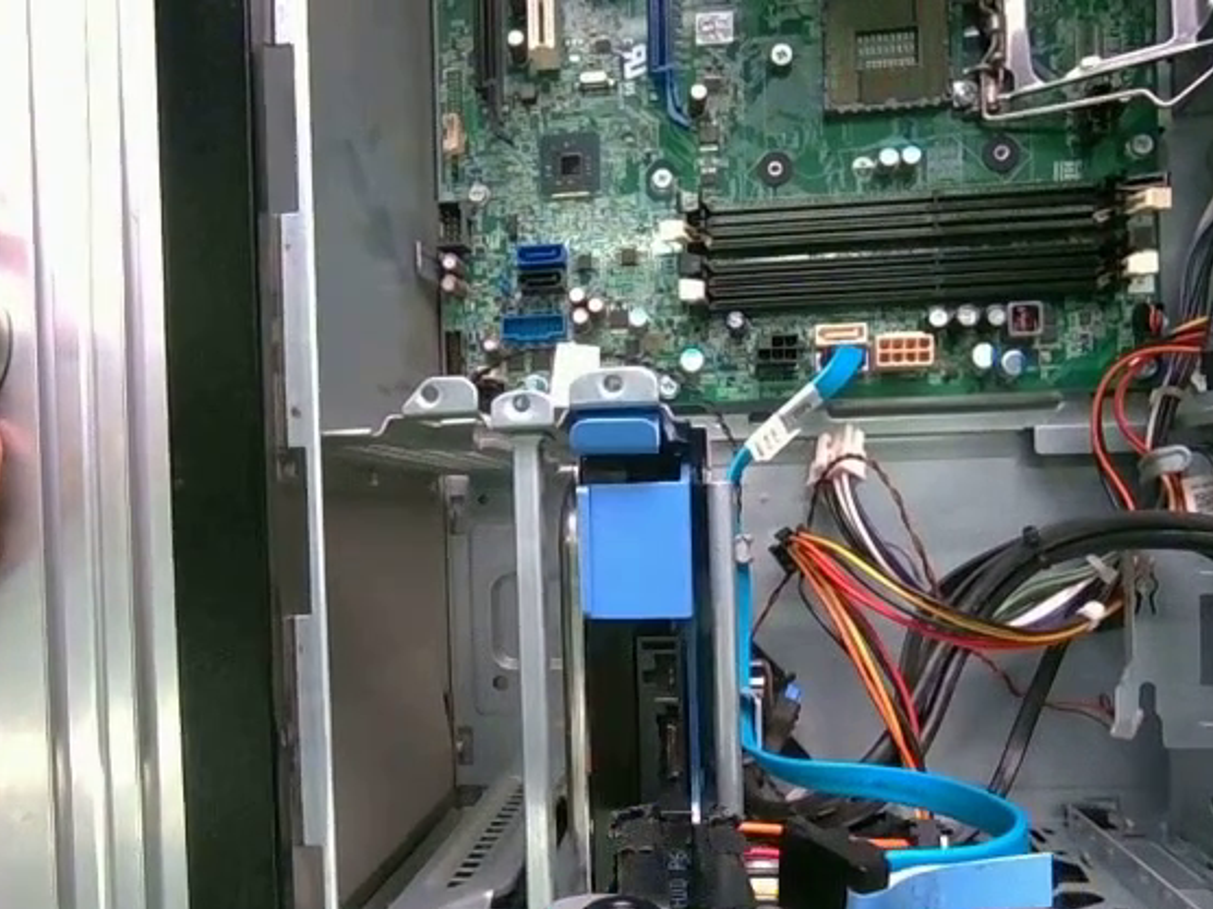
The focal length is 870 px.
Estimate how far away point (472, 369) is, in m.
0.312
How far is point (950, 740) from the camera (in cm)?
30.6
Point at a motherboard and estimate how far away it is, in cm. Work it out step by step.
Location: (714, 190)
Opposite edges: (441, 204), (1159, 204)
Size in the image = 1159 - 441 = 718 px
Actual size ≈ 23.6 cm
Distance from the camera = focal length · actual size / size in the image = 870 · 23.6 / 718 = 28.6 cm
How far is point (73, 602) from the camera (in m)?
0.354
